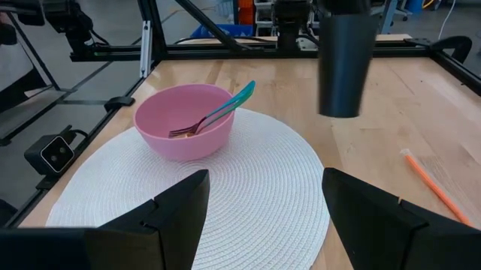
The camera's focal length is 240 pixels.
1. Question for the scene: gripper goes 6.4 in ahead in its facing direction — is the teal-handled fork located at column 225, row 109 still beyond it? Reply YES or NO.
YES
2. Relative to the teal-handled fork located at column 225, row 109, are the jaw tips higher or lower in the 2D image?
lower
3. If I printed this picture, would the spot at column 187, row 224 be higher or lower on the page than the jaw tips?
lower
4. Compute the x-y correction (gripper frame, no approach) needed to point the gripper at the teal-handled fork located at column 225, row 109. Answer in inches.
left by 1.4 in, then down by 1.3 in
